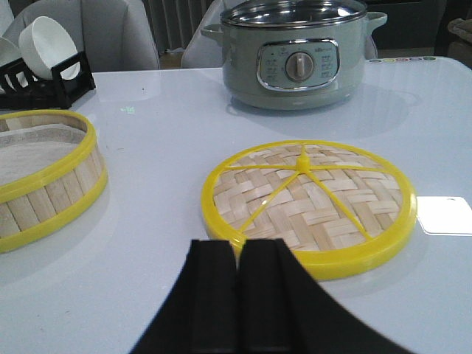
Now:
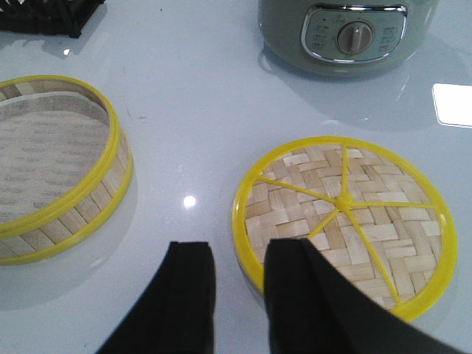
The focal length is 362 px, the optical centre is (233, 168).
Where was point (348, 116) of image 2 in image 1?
[307, 134]
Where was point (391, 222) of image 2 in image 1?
[350, 178]
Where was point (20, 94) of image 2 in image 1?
[8, 129]
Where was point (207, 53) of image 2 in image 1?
[181, 109]
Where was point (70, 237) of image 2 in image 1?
[37, 224]
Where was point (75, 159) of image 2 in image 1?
hidden
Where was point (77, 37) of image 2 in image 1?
[68, 108]
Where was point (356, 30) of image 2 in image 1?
[299, 59]
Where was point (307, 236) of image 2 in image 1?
[272, 194]
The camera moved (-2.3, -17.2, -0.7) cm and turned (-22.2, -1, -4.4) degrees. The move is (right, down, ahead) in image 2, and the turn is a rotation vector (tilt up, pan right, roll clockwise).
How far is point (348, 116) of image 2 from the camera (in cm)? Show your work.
Same point in image 1: (307, 134)
Lens distortion: small
Corrected for the turn = (307, 134) rotated by (22.2, 1, 4.4) degrees = (332, -14)
Parallax in y = -14 − 116 = -130 px
Pixels from centre = -14 − 168 = -182 px
Depth = (focal length × move down − pixels from centre × move ahead) / parallax = (362 × (-17.2) − (-182) × (-0.7)) / (-130) = (-6226.4 − 127.4) / (-130) = -6353.8 / (-130) = 48.9 cm
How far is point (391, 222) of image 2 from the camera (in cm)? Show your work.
Same point in image 1: (350, 178)
Lens distortion: small
Corrected for the turn = (350, 178) rotated by (22.2, 1, 4.4) degrees = (369, 42)
Parallax in y = 42 − 222 = -180 px
Pixels from centre = 42 − 168 = -126 px
Depth = (focal length × move down − pixels from centre × move ahead) / parallax = (362 × (-17.2) − (-126) × (-0.7)) / (-180) = (-6226.4 − 88.2) / (-180) = -6314.6 / (-180) = 35.1 cm
